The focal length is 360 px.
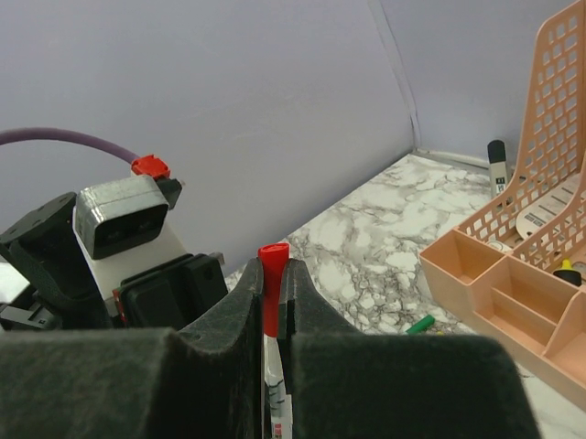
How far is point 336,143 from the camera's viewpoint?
80.5 cm

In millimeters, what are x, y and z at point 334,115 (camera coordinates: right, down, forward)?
(86, -229, 780)

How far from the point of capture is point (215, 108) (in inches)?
26.64

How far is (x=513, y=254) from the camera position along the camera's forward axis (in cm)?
40.6

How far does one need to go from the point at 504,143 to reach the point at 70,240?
2.280ft

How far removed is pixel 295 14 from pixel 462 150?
0.441m

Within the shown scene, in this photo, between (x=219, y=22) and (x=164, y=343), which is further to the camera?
(x=219, y=22)

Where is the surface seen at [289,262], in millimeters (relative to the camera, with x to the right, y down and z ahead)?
(-2, 16, 135)

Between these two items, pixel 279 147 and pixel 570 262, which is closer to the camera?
pixel 570 262

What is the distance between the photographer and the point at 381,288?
0.566 m

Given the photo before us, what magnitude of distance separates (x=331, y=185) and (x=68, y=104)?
533mm

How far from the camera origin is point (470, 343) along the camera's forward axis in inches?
1.33

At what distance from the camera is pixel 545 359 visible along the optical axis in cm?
35.2

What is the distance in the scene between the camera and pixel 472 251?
0.463 meters

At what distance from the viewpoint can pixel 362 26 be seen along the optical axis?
73.6 cm

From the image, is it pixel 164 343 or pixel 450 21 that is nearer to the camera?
pixel 164 343

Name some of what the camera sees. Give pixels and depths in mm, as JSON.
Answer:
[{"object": "red cap", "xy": [272, 261], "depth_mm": 134}]

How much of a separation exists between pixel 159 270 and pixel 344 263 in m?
0.464
